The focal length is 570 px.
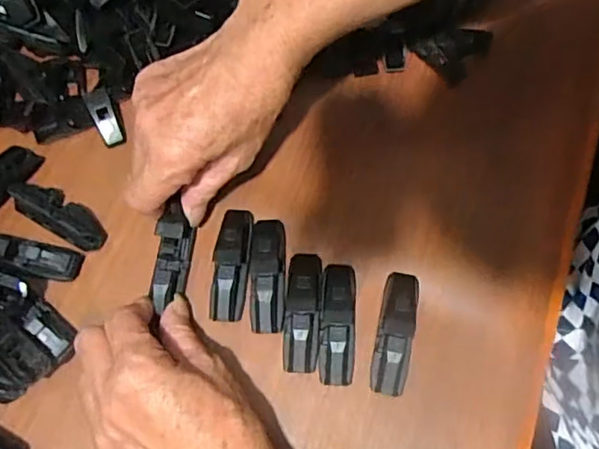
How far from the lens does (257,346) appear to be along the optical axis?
13.91 inches

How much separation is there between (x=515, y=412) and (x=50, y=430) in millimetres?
281

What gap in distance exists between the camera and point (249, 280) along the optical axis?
358mm

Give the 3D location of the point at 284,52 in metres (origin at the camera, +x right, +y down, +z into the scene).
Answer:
(-0.008, -0.092, 0.304)

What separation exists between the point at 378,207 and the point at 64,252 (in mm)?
209

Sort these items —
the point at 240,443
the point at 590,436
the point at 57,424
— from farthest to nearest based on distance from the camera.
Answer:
the point at 590,436 → the point at 57,424 → the point at 240,443

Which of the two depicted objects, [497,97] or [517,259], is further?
[497,97]

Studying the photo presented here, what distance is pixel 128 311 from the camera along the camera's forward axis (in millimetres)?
320

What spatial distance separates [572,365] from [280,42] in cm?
29.2

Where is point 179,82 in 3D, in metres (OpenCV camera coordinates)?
(-0.066, -0.079, 0.314)

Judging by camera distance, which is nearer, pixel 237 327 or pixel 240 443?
pixel 240 443

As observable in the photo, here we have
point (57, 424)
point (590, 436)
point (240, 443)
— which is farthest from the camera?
point (590, 436)

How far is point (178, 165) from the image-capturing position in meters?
0.309

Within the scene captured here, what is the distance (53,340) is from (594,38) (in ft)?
1.427

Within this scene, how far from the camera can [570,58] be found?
0.425 m

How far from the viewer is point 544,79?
42.3 cm

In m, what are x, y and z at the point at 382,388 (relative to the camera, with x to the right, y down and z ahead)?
(0.049, 0.097, 0.336)

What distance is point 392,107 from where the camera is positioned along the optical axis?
423 mm

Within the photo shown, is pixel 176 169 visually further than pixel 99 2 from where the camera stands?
No

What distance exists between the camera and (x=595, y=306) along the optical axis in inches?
14.92

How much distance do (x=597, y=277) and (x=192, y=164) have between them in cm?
27.3

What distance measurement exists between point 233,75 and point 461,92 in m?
0.198

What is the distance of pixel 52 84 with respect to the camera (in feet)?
1.376
